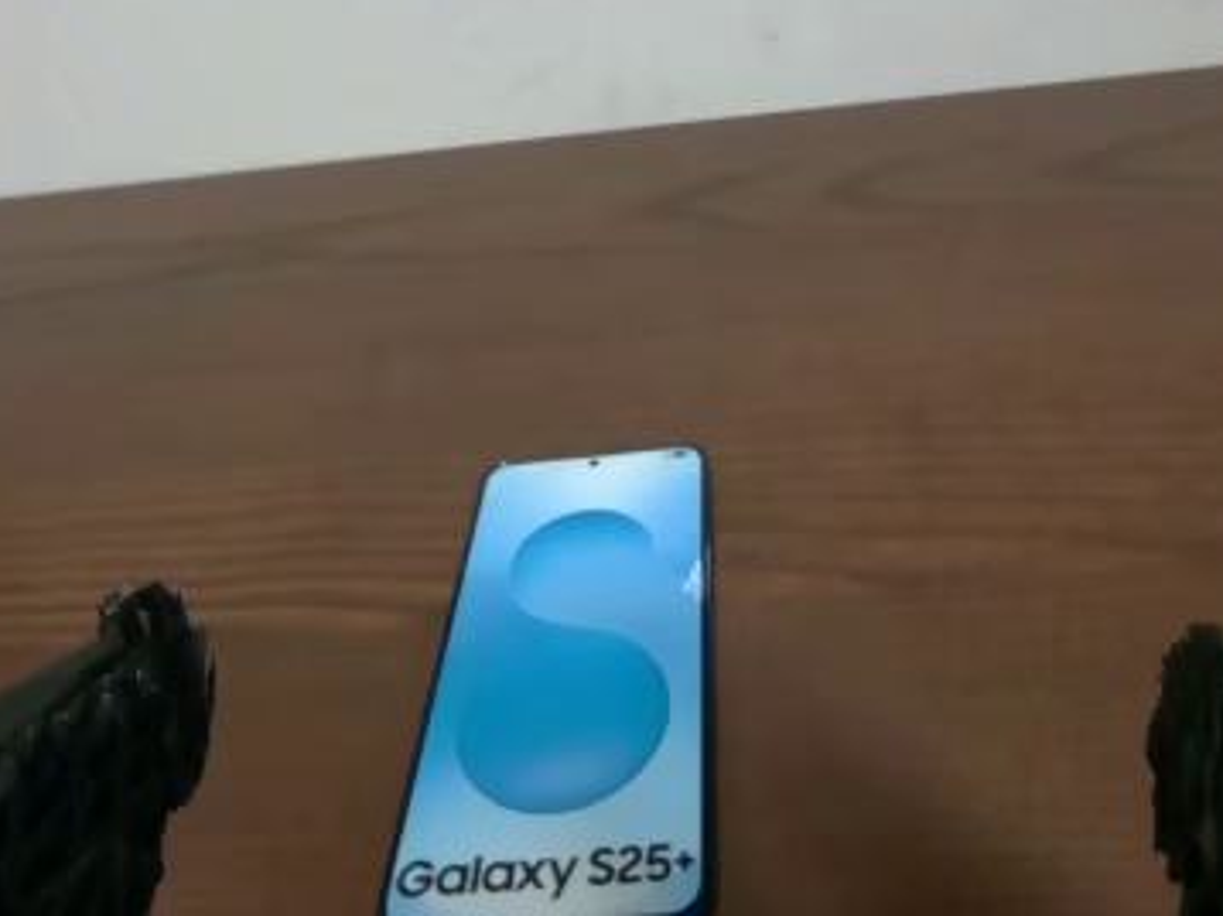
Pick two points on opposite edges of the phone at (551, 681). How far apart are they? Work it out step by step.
Actual size ≈ 7.4 cm
Edges: (435, 681), (712, 681)
Size in pixels = 712 − 435 = 277 px
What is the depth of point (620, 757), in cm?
26.8
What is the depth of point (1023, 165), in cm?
52.6
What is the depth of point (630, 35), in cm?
59.2
